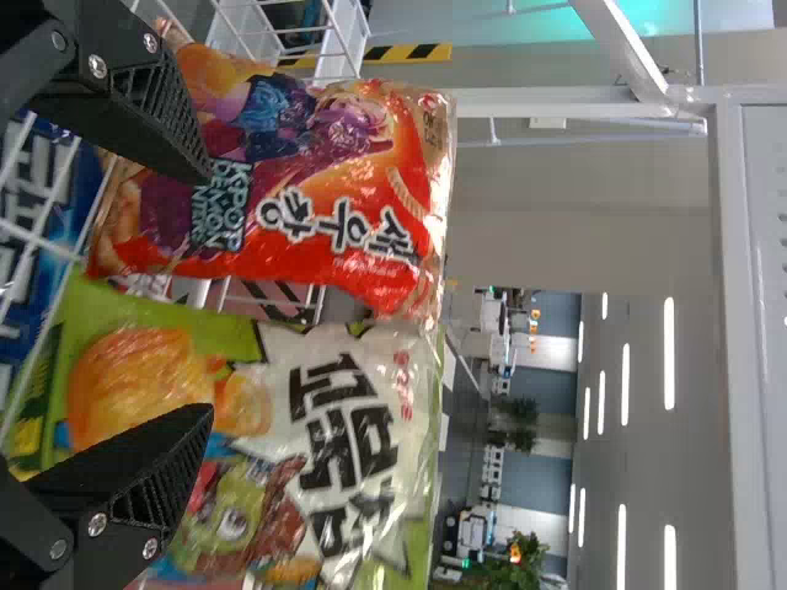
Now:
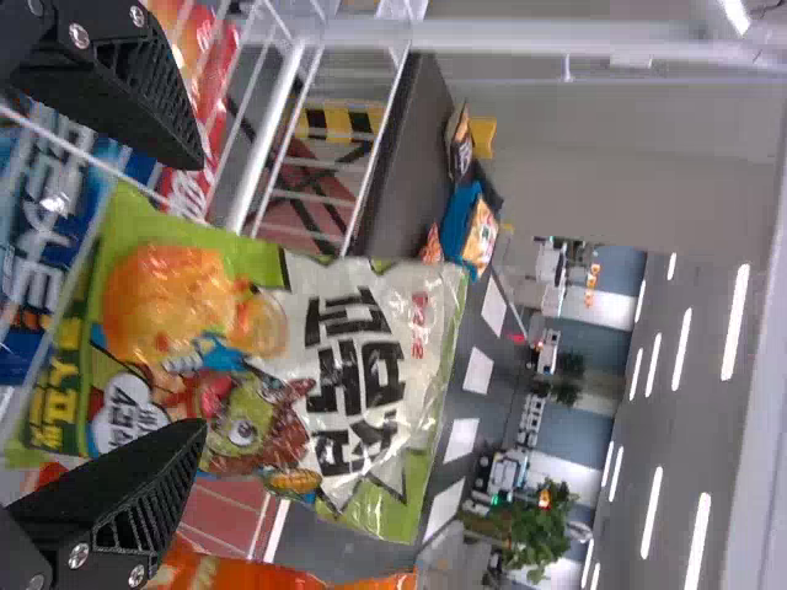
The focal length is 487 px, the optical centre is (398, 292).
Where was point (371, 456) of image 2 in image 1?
[371, 530]
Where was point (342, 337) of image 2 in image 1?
[329, 406]
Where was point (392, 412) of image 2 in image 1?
[388, 479]
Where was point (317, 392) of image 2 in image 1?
[310, 468]
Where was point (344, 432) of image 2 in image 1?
[342, 507]
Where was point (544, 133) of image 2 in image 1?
[476, 191]
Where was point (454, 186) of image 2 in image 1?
hidden
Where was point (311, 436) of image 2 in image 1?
[307, 518]
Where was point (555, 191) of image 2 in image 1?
[492, 243]
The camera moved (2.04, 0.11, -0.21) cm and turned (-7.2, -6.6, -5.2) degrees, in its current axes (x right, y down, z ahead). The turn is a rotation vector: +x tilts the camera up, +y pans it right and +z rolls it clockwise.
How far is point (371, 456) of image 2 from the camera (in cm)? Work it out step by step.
Match in image 1: (371, 530)
Lens distortion: small
With the camera's turn undone = (371, 530) rotated by (7.2, 6.6, 5.2) degrees = (409, 457)
Parallax in x = 409 - 371 = 38 px
Pixels from centre = 409 - 398 = 11 px
Depth = (focal length * move right - pixels from centre * move ahead) / parallax = (487 * 2.04 - 11 * (-0.21)) / 38 = (993.48 - (-2.31)) / 38 = 995.79 / 38 = 26.2 cm
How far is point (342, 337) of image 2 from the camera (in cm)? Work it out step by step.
Match in image 1: (329, 406)
Lens distortion: small
With the camera's turn undone = (329, 406) rotated by (7.2, 6.6, 5.2) degrees = (379, 338)
Parallax in x = 379 - 342 = 37 px
Pixels from centre = 379 - 398 = -19 px
Depth = (focal length * move right - pixels from centre * move ahead) / parallax = (487 * 2.04 - (-19) * (-0.21)) / 37 = (993.48 - 3.99) / 37 = 989.49 / 37 = 26.7 cm
